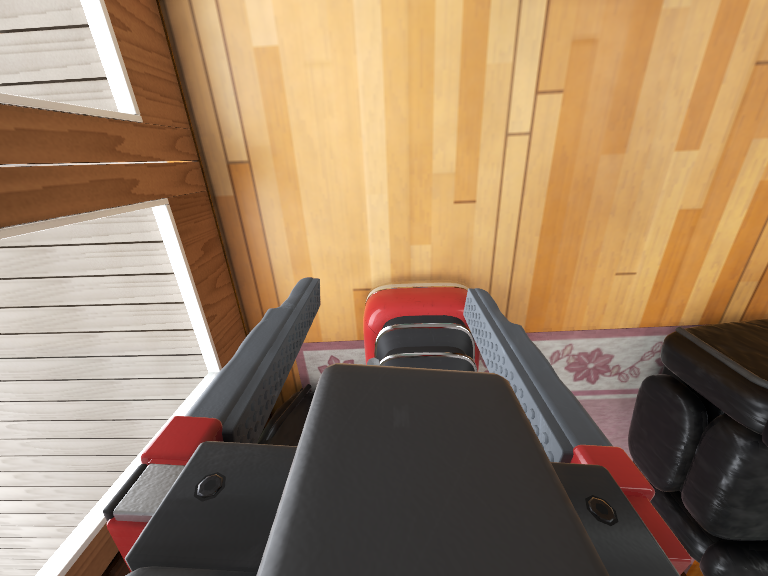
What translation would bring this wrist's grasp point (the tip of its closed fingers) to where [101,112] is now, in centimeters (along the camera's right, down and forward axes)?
(-68.4, -42.7, 55.4)

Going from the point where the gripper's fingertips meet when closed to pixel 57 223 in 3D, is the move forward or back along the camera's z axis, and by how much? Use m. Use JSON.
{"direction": "forward", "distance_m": 0.453}

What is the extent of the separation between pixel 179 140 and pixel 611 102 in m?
1.426

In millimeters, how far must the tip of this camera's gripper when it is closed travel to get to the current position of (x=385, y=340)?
897

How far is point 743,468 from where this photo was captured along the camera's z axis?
981 millimetres

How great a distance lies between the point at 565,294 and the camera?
4.156 ft

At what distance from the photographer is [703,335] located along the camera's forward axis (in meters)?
1.166

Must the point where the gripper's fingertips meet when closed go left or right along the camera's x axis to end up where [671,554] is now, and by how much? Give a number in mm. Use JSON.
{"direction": "right", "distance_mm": 48}

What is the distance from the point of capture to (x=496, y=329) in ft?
0.414

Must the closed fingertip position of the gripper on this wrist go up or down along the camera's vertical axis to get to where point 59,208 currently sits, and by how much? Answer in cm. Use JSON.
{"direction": "up", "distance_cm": 17.1}

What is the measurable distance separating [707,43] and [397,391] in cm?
152.6

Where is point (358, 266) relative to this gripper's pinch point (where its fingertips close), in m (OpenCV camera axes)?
(-0.111, -0.094, 1.075)

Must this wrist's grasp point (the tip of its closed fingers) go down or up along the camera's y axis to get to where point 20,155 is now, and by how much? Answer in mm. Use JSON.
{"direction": "up", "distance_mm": 254}

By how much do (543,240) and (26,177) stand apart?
1.441m

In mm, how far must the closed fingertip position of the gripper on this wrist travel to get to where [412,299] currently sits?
927

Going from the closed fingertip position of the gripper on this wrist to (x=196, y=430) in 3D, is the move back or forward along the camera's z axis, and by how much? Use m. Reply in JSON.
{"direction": "back", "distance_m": 0.099}

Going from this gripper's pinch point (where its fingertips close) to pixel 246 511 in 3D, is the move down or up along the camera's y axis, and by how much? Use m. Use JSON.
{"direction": "down", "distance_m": 0.031}

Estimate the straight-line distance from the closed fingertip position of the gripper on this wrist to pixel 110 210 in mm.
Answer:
906

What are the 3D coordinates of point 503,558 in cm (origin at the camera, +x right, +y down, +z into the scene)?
(1.1, 2.4, 2.7)

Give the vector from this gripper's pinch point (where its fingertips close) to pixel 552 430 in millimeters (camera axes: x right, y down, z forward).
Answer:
(40, 33, -88)
